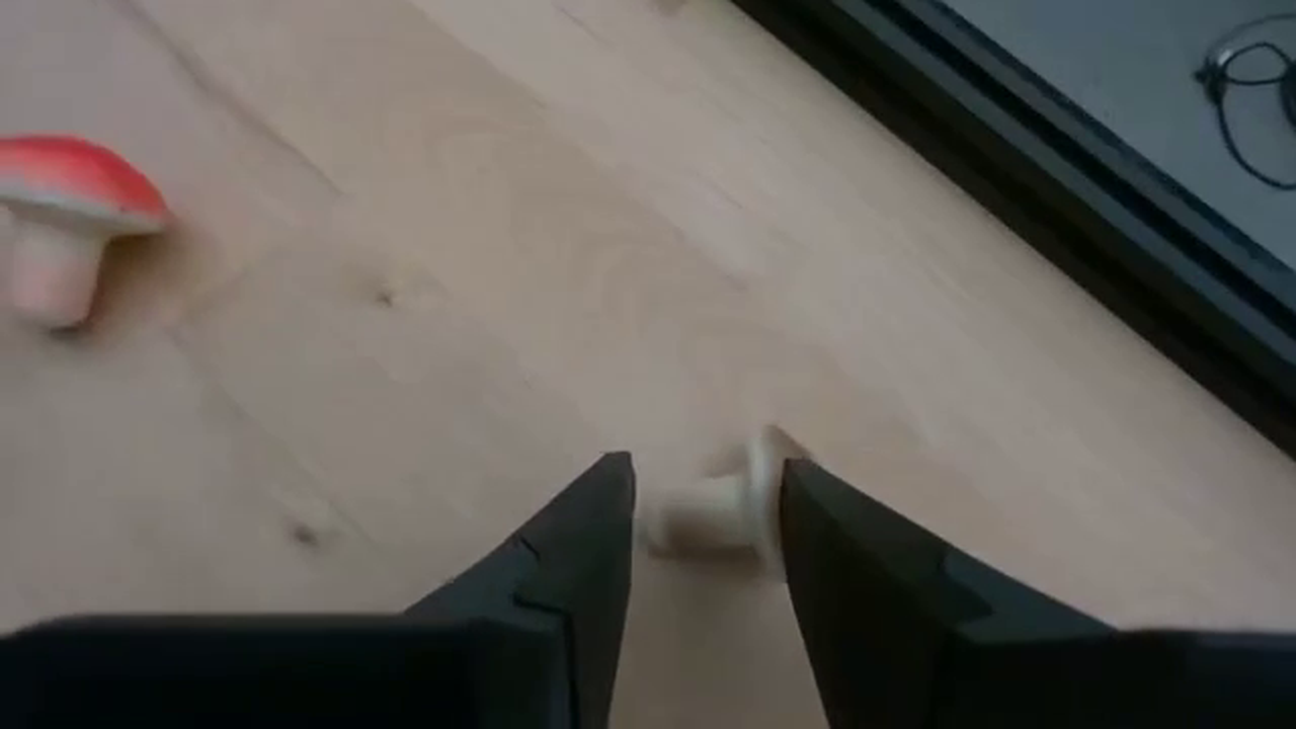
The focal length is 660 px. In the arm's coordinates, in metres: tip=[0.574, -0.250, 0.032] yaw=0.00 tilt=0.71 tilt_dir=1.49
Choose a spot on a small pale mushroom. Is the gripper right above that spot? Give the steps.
Small pale mushroom: pixel (707, 513)
Going straight down, the gripper lands at: (697, 504)
Gap right in the image ~ 0.002 m
Gap up in the image ~ -0.001 m
Image right, in the arm's axes = (cos(yaw), sin(yaw)) = (cos(0.00), sin(0.00)) = (1.000, 0.000)
Image up, in the arm's axes = (-sin(yaw), cos(yaw)) = (0.000, 1.000)
Move = gap right * image right + gap up * image up = 0.002 * (1.000, 0.000) + (-0.001) * (0.000, 1.000) = (0.002, -0.001) m
Goal = tip + move = (0.574, -0.250) + (0.002, -0.001) = (0.576, -0.251) m
Length of the move = sqrt(0.002**2 + (-0.001)**2) = 0.002 m
Lined up (within 0.02 m)? 0.002 < 0.02, so yes
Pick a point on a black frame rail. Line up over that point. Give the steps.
Black frame rail: pixel (1054, 183)
Going straight down, the gripper lands at: (697, 504)
Gap right in the image ~ 0.086 m
Gap up in the image ~ 0.076 m
Image right, in the arm's axes = (cos(yaw), sin(yaw)) = (cos(0.00), sin(0.00)) = (1.000, 0.000)
Image up, in the arm's axes = (-sin(yaw), cos(yaw)) = (0.000, 1.000)
Move = gap right * image right + gap up * image up = 0.086 * (1.000, 0.000) + 0.076 * (0.000, 1.000) = (0.086, 0.076) m
Goal = tip + move = (0.574, -0.250) + (0.086, 0.076) = (0.660, -0.174) m
Length of the move = sqrt(0.086**2 + 0.076**2) = 0.115 m
Lined up to begin with (within 0.02 m)? 0.115 >= 0.02, so no
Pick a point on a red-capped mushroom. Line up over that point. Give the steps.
Red-capped mushroom: pixel (59, 219)
Going straight down, the gripper lands at: (697, 504)
Gap right in the image ~ -0.123 m
Gap up in the image ~ 0.049 m
Image right, in the arm's axes = (cos(yaw), sin(yaw)) = (cos(0.00), sin(0.00)) = (1.000, 0.000)
Image up, in the arm's axes = (-sin(yaw), cos(yaw)) = (0.000, 1.000)
Move = gap right * image right + gap up * image up = -0.123 * (1.000, 0.000) + 0.049 * (0.000, 1.000) = (-0.123, 0.049) m
Goal = tip + move = (0.574, -0.250) + (-0.123, 0.049) = (0.451, -0.201) m
Length of the move = sqrt((-0.123)**2 + 0.049**2) = 0.132 m
Lined up to begin with (within 0.02 m)? 0.132 >= 0.02, so no
